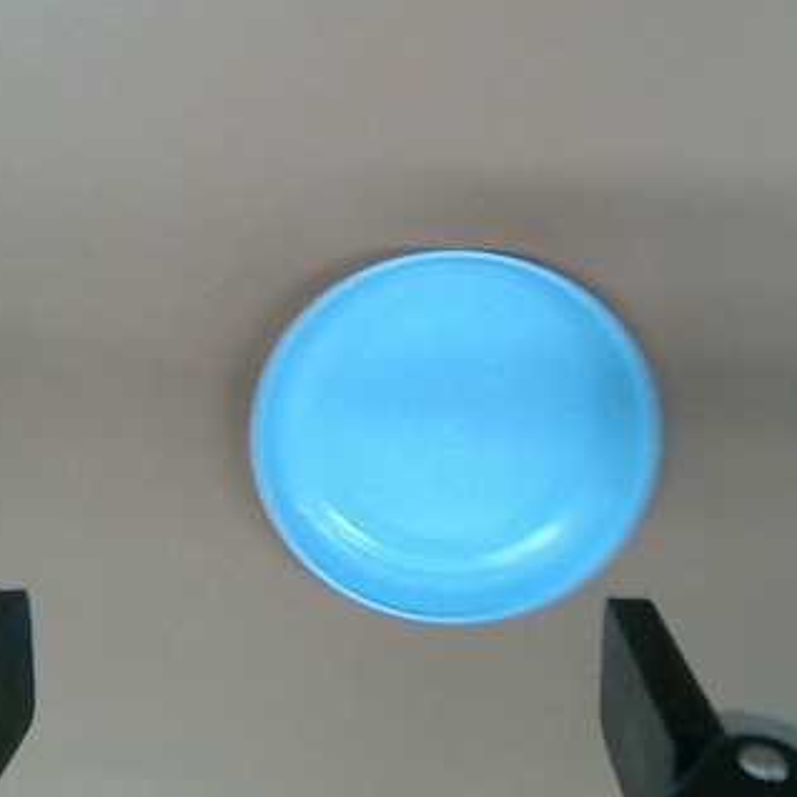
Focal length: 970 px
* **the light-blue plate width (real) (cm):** 20.2
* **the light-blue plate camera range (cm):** 49.5
